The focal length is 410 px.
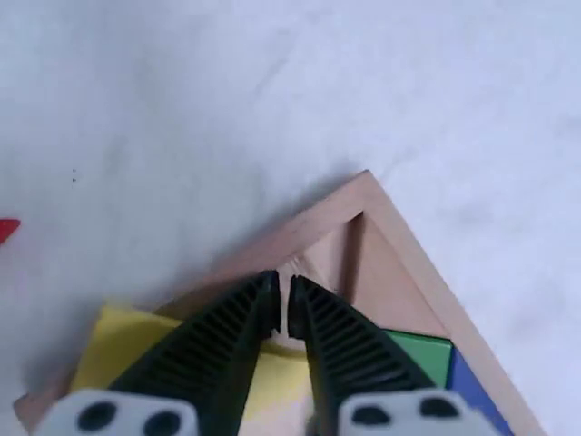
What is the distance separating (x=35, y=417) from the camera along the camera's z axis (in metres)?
0.109

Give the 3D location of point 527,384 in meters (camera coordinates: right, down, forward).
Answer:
(0.078, 0.057, 0.140)

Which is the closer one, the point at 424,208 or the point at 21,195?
the point at 21,195

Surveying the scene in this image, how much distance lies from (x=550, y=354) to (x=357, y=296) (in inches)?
2.92

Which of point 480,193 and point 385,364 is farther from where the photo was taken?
point 480,193

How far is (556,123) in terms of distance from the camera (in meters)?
0.148

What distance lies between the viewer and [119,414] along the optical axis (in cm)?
7.1

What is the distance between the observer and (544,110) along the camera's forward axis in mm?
148

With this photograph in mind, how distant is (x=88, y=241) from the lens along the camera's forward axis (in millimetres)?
117

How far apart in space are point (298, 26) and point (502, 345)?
0.126 metres

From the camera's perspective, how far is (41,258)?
0.115 metres

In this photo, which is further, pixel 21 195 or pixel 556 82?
pixel 556 82

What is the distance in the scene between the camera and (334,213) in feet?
0.408

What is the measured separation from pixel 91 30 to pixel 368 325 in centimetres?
11.5

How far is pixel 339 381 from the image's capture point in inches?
3.25

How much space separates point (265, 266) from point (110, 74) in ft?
0.239

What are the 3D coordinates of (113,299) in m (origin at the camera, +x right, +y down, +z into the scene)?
(-0.052, 0.023, 0.116)

